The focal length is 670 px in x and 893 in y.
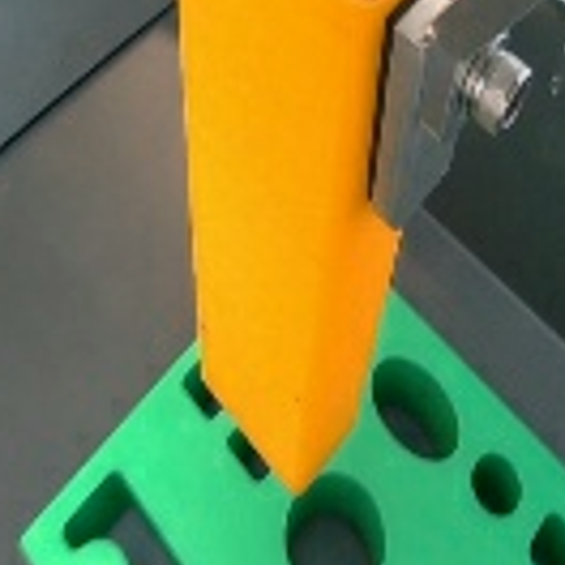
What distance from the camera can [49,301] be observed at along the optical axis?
47.0 centimetres

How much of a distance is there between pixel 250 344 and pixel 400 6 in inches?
4.06

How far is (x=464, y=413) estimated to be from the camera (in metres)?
0.384

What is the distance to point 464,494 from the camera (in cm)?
36.6

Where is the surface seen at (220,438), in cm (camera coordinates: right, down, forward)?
(-3.5, 6.5, 37.9)

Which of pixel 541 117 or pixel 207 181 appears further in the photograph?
pixel 541 117

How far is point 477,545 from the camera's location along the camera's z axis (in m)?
0.355

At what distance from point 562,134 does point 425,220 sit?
119 millimetres

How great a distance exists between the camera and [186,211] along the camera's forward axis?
50.1 cm

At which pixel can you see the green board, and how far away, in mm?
[121,520], 403 mm

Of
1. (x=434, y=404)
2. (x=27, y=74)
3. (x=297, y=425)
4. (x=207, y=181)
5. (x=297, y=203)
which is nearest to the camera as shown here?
(x=297, y=203)

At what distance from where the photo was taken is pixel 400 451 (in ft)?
1.231

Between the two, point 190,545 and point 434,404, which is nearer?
point 190,545

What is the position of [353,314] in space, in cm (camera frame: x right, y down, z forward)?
(1.8, 0.6, 17.3)

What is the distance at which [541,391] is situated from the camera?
445mm

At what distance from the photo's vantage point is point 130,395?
442mm

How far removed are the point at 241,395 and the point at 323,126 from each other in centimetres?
11.1
